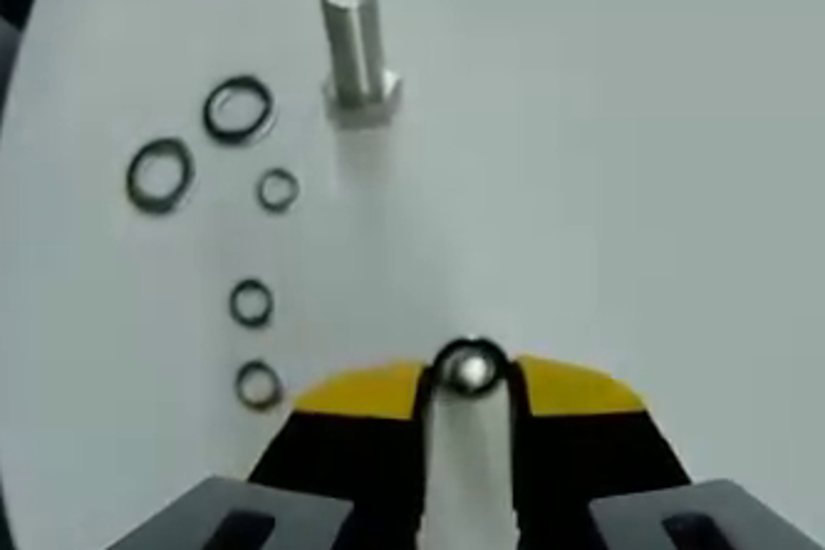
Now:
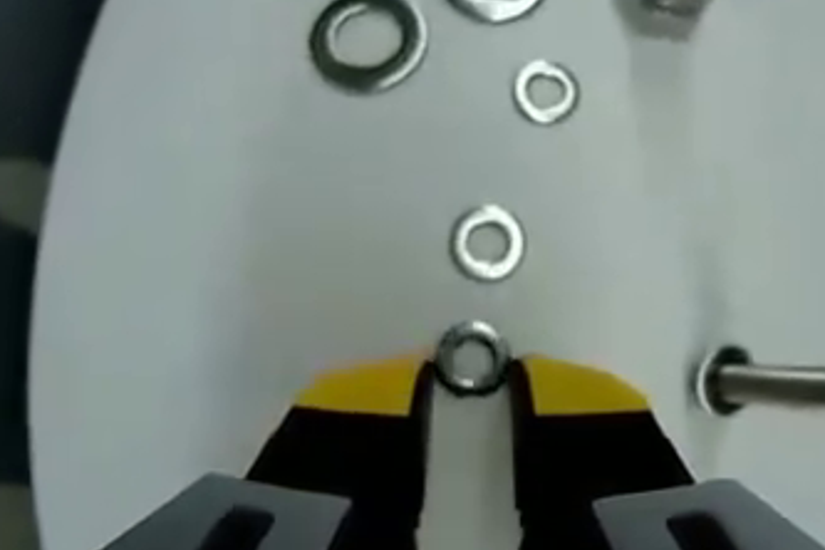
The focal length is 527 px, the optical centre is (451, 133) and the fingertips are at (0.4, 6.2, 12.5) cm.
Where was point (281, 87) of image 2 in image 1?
[111, 222]
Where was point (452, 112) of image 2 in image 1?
[220, 217]
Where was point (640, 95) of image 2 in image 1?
[349, 177]
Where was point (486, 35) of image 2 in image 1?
[237, 155]
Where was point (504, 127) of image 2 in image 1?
[253, 222]
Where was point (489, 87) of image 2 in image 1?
[241, 194]
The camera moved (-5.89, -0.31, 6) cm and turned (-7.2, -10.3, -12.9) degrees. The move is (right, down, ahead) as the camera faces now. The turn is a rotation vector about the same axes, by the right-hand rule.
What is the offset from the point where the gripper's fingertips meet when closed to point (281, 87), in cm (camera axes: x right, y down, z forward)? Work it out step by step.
In image 1: (111, 222)
Lens distortion: too large to triangulate
Estimated depth ≈ 15.3 cm
Right of the camera ≈ -5.1 cm
Down from the camera ≈ -1.4 cm
Offset = (right, down, depth) − fingertips = (-5.1, -1.4, 15.3) − (0.4, 6.2, 12.5) = (-5.5, -7.6, 2.8) cm
Would the fingertips close on that exact spot? no
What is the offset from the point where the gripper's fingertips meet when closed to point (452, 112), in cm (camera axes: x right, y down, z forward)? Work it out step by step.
In image 1: (220, 217)
Lens distortion: too large to triangulate
Estimated depth ≈ 14.9 cm
Right of the camera = (x − centre x) × depth / focal length = (452 − 451) × 14.9 / 527 = 0.0 cm
Down from the camera = (y − centre y) × depth / focal length = (112 − 133) × 14.9 / 527 = -0.6 cm
Offset = (right, down, depth) − fingertips = (0.0, -0.6, 14.9) − (0.4, 6.2, 12.5) = (-0.4, -6.8, 2.4) cm
Would the fingertips close on that exact spot? no
